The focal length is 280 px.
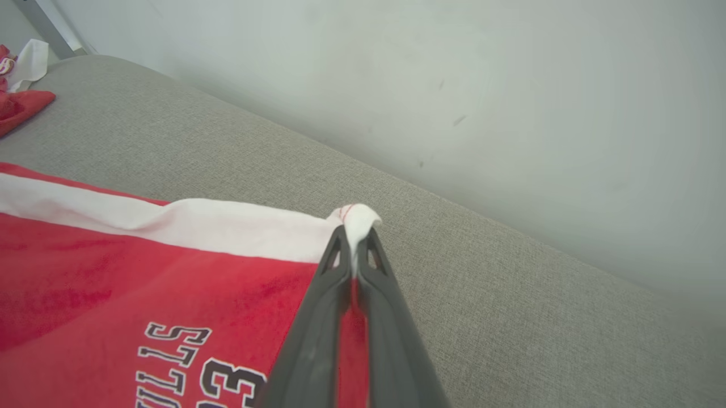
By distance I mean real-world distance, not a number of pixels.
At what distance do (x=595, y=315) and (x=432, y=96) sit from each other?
0.253m

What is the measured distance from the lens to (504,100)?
275 millimetres

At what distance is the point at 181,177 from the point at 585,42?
355mm

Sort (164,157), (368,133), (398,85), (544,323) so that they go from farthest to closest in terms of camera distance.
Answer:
(368,133) → (398,85) → (164,157) → (544,323)

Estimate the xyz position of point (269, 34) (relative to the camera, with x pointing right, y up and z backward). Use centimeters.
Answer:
(-12.6, 22.9, -37.3)

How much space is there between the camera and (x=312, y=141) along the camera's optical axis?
0.302 meters

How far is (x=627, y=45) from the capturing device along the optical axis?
0.197 metres

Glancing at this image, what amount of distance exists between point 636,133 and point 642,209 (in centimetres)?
9.1

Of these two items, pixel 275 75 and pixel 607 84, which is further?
pixel 275 75

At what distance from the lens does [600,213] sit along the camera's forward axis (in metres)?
0.300

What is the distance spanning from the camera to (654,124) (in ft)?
0.723

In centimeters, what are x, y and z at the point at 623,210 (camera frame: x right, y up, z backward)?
(27.7, -0.9, -28.4)

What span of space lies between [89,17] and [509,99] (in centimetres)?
94.6

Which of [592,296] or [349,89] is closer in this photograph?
[592,296]

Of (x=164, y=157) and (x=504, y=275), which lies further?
(x=164, y=157)

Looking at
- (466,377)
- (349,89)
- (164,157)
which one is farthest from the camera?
(349,89)

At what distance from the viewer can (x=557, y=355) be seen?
0.179 metres

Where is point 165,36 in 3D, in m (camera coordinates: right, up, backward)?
(-0.370, 0.314, -0.507)

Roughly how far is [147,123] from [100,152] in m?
0.054

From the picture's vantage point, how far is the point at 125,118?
0.296m

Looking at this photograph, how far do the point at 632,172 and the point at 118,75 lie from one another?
2.023ft

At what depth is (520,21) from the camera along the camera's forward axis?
22.4cm

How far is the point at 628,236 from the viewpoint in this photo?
300 millimetres
